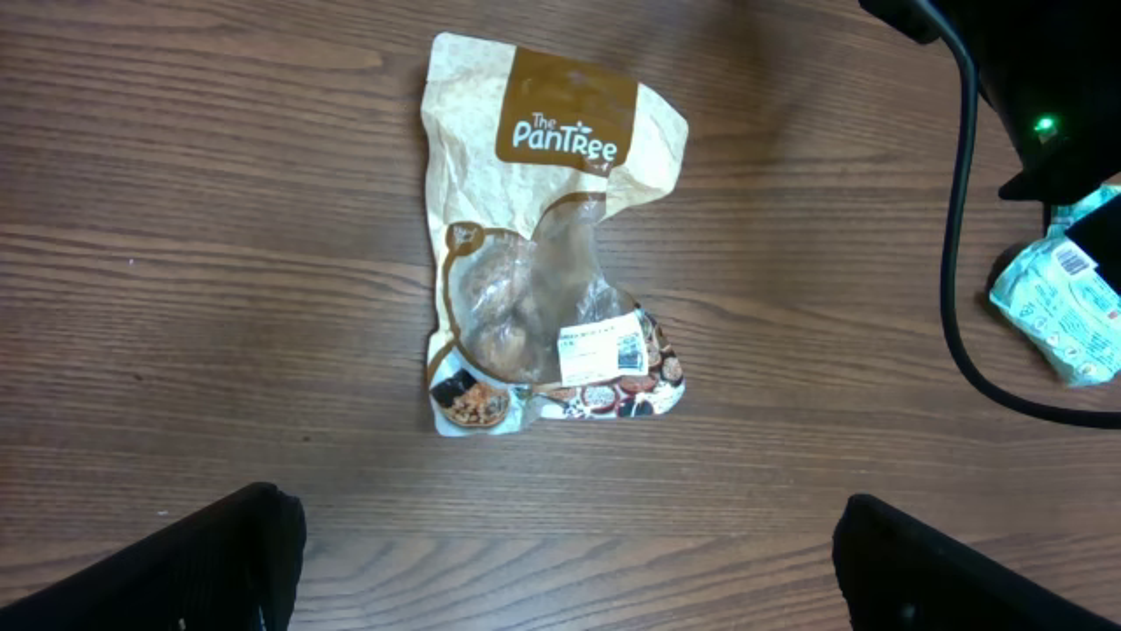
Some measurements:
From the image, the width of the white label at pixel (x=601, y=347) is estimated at 1.2 in.
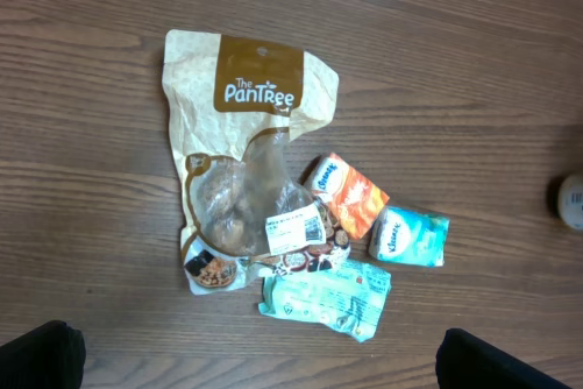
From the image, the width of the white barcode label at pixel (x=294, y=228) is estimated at 1.2 in.
